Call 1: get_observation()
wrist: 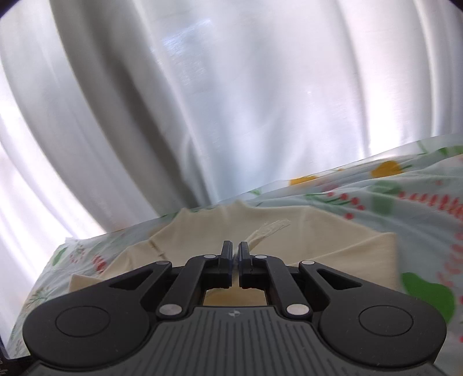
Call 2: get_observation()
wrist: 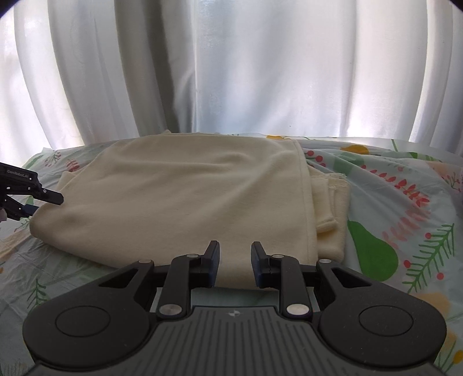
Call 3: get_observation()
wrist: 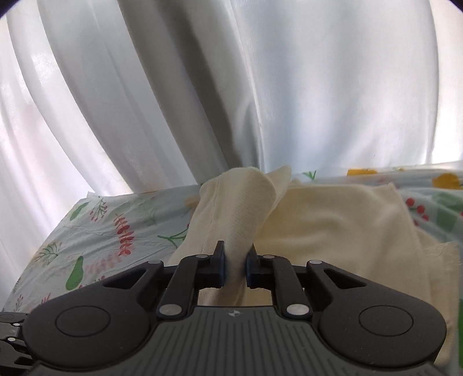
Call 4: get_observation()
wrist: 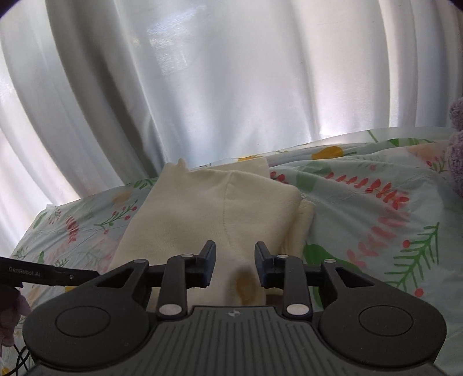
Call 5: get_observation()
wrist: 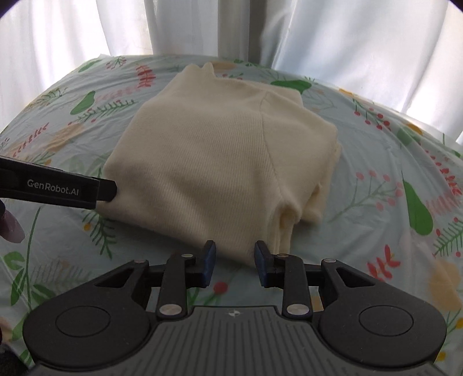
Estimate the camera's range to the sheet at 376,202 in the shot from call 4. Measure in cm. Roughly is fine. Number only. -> 23
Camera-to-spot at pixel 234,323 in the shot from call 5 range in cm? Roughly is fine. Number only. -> 5
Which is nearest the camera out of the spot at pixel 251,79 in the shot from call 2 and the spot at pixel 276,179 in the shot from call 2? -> spot at pixel 276,179 in the shot from call 2
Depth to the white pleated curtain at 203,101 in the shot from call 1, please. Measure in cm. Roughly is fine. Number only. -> 33
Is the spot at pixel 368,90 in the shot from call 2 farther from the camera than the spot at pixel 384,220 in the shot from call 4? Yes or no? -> yes
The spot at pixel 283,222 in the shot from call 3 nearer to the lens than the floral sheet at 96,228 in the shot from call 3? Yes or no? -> yes
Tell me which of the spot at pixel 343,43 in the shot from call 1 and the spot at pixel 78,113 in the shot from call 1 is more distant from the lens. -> spot at pixel 78,113 in the shot from call 1
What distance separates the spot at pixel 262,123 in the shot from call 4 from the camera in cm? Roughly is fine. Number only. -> 42
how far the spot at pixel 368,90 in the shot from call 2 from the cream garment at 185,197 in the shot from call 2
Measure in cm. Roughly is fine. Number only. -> 41
